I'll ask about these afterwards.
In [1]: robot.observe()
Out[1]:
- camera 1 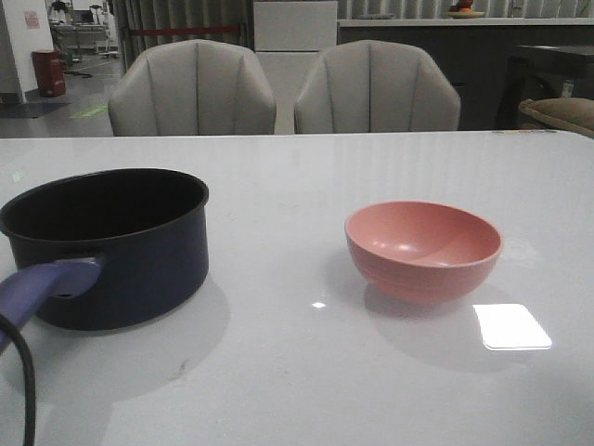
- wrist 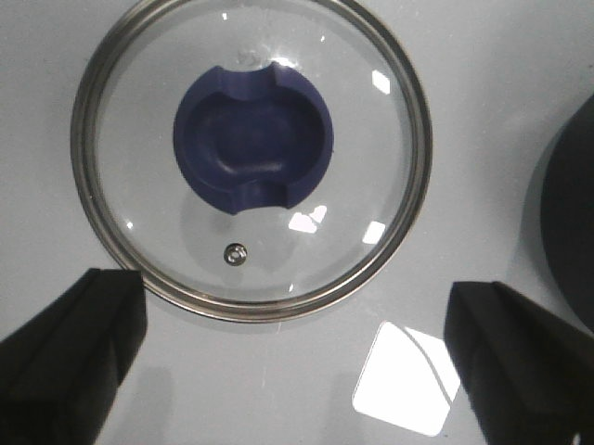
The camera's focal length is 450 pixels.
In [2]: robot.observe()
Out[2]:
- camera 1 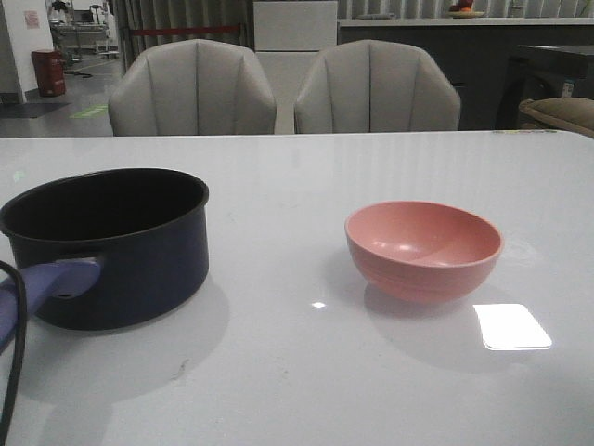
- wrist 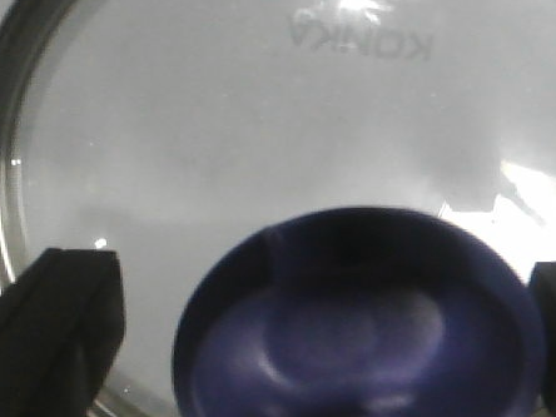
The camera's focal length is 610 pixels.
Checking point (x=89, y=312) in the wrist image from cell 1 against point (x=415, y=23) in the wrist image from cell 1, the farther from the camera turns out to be point (x=415, y=23) in the wrist image from cell 1.
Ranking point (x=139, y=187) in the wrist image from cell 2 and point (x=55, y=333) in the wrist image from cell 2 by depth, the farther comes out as point (x=139, y=187) in the wrist image from cell 2.
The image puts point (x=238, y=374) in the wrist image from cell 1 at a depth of 235 millimetres.
